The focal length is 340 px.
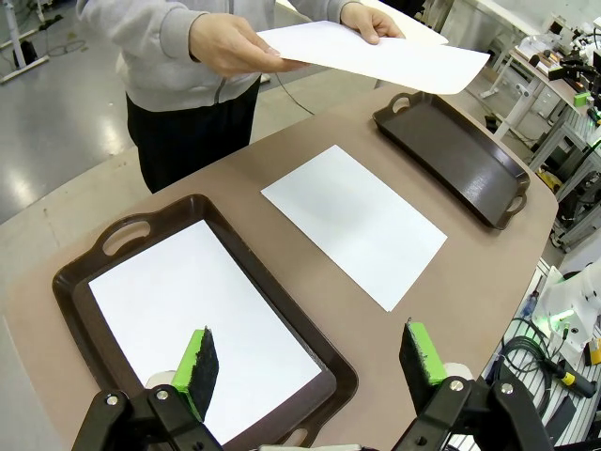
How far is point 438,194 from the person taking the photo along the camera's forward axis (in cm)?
67.2

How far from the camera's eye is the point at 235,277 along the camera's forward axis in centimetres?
49.1

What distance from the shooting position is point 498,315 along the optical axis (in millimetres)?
542

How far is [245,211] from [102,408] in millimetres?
494

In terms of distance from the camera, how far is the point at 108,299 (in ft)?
1.424

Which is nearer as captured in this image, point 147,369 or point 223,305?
point 147,369

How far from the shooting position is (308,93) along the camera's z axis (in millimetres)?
2314

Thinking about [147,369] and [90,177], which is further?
[90,177]

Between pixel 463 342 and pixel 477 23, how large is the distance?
12.821 ft

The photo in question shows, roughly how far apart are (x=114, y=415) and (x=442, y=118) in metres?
0.944

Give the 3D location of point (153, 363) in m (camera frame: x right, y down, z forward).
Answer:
(-0.194, 0.179, 0.402)

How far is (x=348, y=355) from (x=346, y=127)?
491mm

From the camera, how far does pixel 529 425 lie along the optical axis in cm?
6.7

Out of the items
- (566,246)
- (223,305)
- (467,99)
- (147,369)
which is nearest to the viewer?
(147,369)

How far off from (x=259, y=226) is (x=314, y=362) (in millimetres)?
233

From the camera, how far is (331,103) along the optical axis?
229.6 cm

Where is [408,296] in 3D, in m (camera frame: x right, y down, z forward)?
(0.183, 0.110, 0.533)

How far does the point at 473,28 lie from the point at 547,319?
368.9 cm

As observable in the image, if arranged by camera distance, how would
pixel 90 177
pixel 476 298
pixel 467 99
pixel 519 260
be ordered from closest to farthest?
pixel 476 298, pixel 519 260, pixel 90 177, pixel 467 99

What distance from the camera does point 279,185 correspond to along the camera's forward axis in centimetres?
60.6

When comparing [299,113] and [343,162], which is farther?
[299,113]

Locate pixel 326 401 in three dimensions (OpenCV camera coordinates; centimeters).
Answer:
(3.8, 23.3, 41.8)

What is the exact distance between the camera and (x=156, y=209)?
0.522 meters
